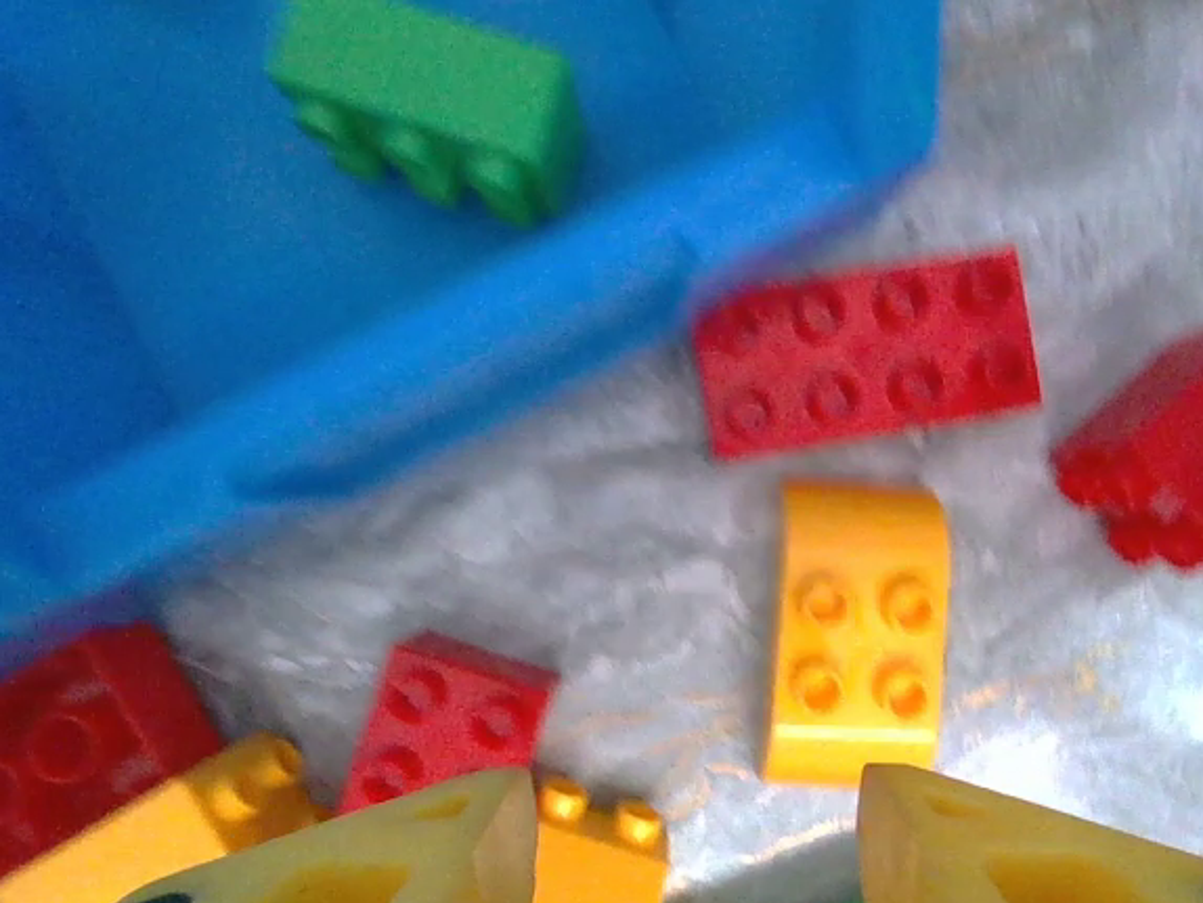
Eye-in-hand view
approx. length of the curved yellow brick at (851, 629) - 5.9 centimeters.
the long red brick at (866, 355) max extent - 6.3 centimeters.
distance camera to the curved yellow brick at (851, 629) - 15.5 centimeters.
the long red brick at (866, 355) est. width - 3.1 centimeters.
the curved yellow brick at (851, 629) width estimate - 3.3 centimeters.
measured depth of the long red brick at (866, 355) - 15.5 centimeters.
